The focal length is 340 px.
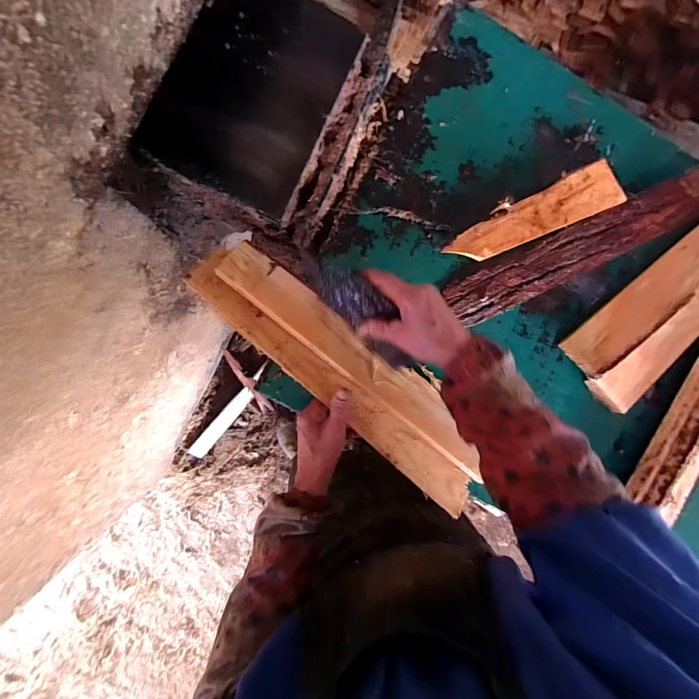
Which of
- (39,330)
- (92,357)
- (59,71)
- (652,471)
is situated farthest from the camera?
(652,471)

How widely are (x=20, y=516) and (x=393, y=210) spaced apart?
2.200ft

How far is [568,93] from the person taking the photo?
0.53 m

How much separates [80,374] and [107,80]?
0.34 m

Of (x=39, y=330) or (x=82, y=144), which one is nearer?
(x=82, y=144)

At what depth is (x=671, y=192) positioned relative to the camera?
1.737 ft

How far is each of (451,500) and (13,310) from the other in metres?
0.55

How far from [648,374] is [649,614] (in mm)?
429

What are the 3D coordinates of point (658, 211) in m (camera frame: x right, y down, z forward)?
(0.476, -0.213, 0.525)

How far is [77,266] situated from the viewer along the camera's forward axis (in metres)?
0.36

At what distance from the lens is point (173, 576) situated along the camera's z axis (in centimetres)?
122.1

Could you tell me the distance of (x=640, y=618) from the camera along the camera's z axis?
0.22 m

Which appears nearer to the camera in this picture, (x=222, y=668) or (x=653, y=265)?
(x=222, y=668)

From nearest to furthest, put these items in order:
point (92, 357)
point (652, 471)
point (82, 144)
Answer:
point (82, 144)
point (92, 357)
point (652, 471)

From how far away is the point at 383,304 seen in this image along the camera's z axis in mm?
398

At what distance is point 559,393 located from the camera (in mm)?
530

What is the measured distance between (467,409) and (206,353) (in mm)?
836

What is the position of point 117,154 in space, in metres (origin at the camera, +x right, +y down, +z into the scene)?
(-0.235, -0.198, 0.344)

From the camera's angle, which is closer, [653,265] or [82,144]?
[82,144]

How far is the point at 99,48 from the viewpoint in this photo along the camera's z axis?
0.907ft

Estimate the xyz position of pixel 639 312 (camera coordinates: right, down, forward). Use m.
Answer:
(0.437, -0.056, 0.513)

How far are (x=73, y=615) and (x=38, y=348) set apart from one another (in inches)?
52.08

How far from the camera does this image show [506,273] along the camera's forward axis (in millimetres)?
513
